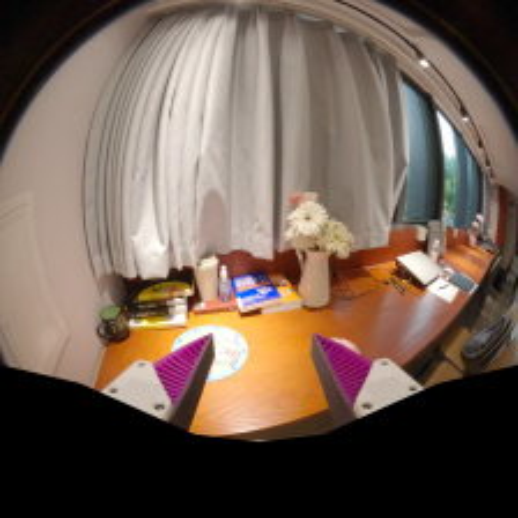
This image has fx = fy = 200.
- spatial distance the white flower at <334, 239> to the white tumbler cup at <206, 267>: 40.9 cm.
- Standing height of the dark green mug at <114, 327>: 9.8 cm.
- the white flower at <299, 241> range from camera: 60.9 cm.
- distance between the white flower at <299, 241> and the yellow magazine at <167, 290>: 46.8 cm.
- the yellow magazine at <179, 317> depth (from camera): 60.8 cm.
